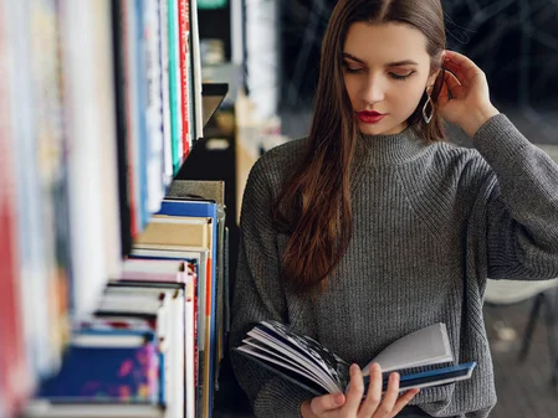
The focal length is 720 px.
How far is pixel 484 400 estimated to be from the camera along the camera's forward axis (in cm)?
114

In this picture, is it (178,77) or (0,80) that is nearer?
(0,80)

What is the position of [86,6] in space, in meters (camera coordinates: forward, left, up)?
(0.36, 0.10, 0.10)

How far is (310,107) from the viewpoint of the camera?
4840 mm

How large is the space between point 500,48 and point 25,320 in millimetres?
5003

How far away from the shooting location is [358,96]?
1.06 m

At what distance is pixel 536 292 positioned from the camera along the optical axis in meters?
2.76

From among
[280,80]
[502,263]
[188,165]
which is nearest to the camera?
[502,263]

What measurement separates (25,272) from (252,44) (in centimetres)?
448

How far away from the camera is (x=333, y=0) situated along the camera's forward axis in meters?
4.77

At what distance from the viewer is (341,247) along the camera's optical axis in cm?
111

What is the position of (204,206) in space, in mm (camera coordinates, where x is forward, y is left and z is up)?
(880, 92, 3)

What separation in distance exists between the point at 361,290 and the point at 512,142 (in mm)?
316

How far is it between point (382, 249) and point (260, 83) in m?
3.78

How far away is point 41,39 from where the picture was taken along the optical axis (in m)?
0.30

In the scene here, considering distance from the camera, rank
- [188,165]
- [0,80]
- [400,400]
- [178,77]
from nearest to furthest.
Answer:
1. [0,80]
2. [178,77]
3. [400,400]
4. [188,165]

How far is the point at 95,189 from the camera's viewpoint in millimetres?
384

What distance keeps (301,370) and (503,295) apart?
1910 millimetres

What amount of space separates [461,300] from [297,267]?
0.27m

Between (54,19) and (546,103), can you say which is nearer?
(54,19)

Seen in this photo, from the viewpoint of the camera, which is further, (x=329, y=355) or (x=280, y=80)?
(x=280, y=80)

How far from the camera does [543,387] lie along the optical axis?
275 cm

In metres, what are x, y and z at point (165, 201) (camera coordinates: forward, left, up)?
(0.87, 0.14, 0.01)
